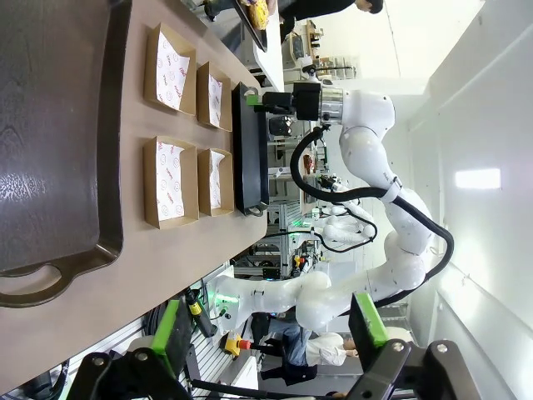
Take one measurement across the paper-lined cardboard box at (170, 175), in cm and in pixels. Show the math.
Real size: about 15.8 cm
Edge pixels: (169, 137), (172, 227)
Size in the image = sqrt((172 - 169)^2 + (227 - 137)^2) = 90 px
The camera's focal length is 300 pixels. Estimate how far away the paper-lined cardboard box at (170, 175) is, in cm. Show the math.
Depth = focal length * real size / size in the image = 300 * 15.8 / 90 = 52.7 cm
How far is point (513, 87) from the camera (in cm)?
168.1
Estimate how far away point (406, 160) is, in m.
4.598
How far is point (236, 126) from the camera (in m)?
0.833
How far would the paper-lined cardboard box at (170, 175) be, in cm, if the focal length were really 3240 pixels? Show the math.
Depth = focal length * real size / size in the image = 3240 * 15.8 / 90 = 568.8 cm
